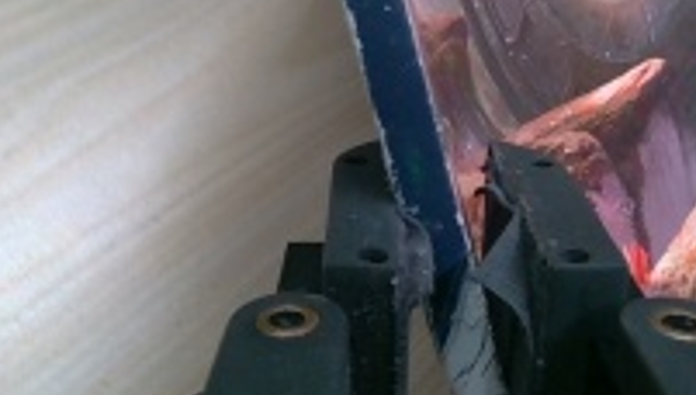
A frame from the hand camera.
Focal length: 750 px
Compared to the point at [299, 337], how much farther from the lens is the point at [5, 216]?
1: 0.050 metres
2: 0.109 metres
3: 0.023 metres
2
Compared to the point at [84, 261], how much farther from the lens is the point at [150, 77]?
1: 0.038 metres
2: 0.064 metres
1
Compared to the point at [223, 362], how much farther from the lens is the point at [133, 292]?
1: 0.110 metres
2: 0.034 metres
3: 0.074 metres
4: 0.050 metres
1
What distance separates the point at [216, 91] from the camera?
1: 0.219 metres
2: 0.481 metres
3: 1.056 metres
1
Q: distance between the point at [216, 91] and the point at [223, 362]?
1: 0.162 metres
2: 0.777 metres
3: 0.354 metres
1
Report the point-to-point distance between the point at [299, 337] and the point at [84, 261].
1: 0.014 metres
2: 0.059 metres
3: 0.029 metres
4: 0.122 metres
4
